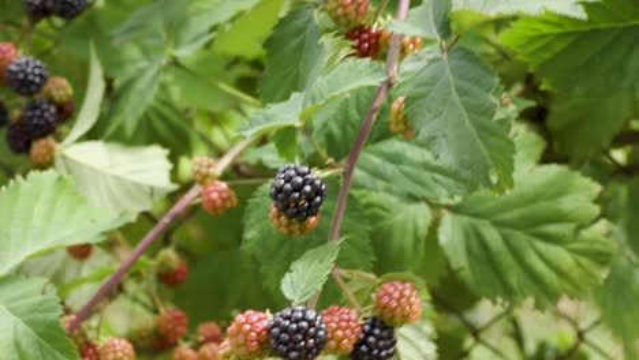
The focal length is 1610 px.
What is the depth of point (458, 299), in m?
0.808
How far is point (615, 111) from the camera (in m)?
0.728
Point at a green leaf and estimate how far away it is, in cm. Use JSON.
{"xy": [529, 237], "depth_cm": 65.3}
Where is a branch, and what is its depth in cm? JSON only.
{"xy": [153, 236], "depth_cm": 64.1}
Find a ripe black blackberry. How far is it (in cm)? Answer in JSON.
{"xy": [298, 191], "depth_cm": 54.5}
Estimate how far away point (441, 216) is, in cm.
67.3
